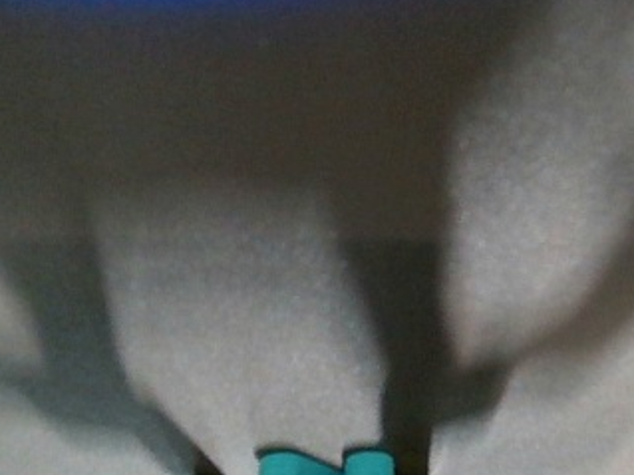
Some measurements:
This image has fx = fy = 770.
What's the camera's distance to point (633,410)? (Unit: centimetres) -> Maybe 12.9 centimetres.
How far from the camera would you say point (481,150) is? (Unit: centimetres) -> Estimated at 8.1 centimetres.
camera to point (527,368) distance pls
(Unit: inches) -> 4.6 inches.
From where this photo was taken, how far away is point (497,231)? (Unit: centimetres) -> That's 9.2 centimetres.
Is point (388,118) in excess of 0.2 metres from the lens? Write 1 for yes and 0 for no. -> 0
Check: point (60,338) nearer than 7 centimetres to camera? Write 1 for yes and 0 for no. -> 0
